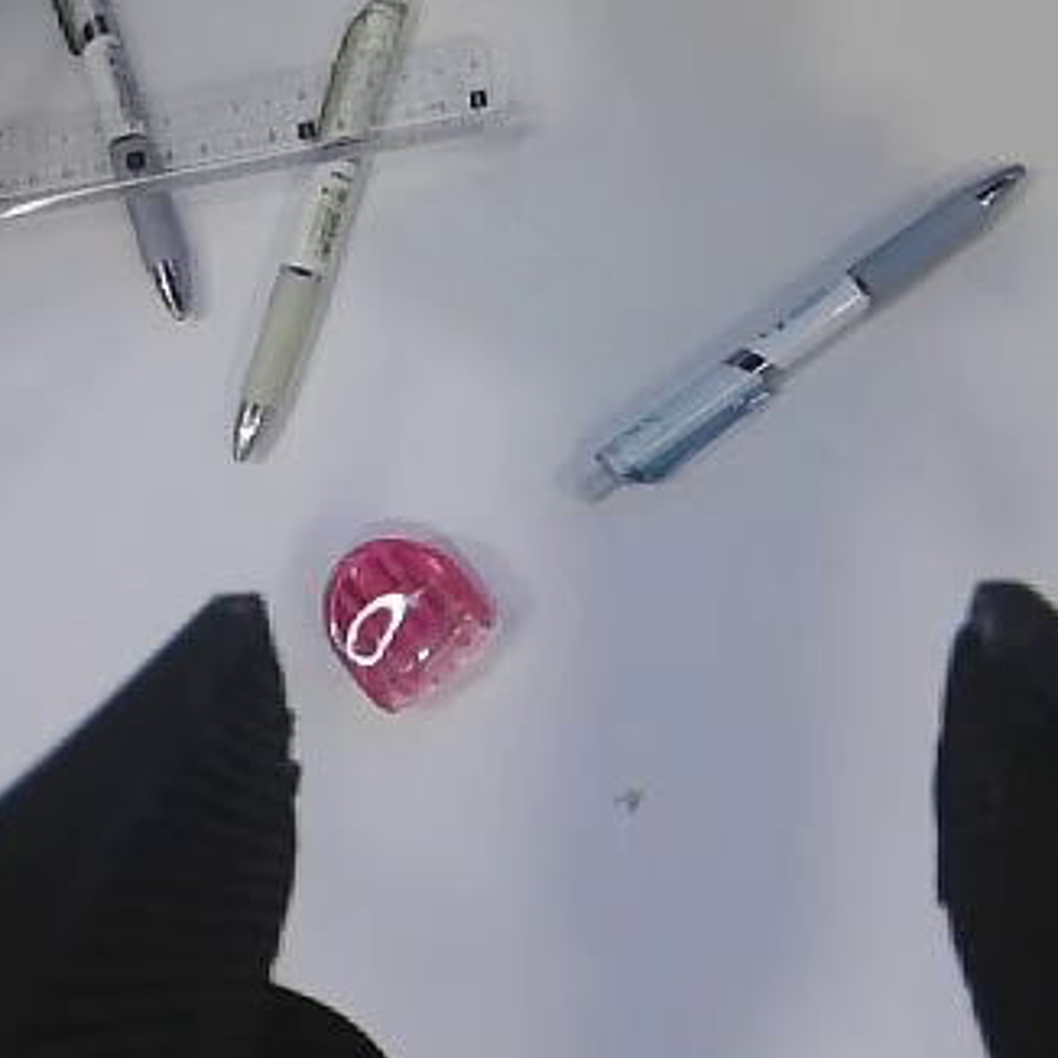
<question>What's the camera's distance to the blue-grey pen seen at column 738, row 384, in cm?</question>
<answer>42.0 cm</answer>
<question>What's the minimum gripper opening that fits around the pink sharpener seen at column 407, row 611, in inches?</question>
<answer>1.5 in</answer>
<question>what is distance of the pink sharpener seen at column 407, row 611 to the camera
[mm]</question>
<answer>408 mm</answer>
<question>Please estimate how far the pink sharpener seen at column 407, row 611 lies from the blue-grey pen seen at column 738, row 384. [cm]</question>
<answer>10.4 cm</answer>
